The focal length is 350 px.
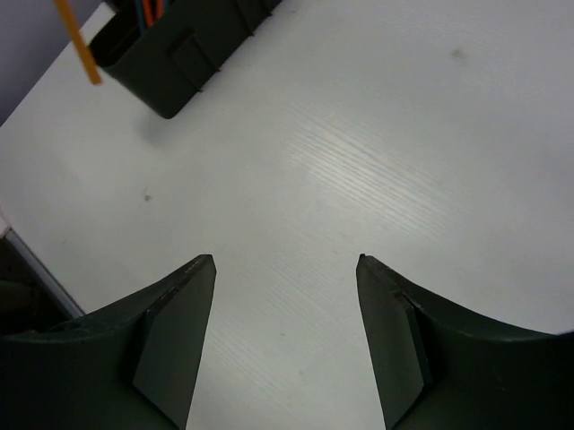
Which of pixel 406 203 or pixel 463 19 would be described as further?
pixel 463 19

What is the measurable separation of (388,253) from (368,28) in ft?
0.799

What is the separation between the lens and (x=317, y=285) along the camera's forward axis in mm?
317

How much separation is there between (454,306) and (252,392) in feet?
0.870

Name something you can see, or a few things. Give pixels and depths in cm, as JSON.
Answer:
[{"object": "bench", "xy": [404, 133], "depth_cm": 33.4}]

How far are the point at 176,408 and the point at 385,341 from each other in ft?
0.214

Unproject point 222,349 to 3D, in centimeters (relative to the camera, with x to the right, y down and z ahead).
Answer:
(-5.6, 12.6, 32.4)

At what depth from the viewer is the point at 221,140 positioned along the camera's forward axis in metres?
0.388

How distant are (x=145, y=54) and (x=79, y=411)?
1.142 feet

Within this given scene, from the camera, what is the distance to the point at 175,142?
0.404 metres

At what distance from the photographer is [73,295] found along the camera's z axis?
0.385m

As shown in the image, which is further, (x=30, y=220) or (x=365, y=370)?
(x=30, y=220)

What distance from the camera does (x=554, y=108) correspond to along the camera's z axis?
30.4cm

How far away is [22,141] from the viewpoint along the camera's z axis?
0.476 m

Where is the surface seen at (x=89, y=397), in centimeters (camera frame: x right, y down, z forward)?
(-3.3, 3.2, 6.0)

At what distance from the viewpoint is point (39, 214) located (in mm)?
432

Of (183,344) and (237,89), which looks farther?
(237,89)

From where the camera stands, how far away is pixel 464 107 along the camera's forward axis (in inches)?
12.81
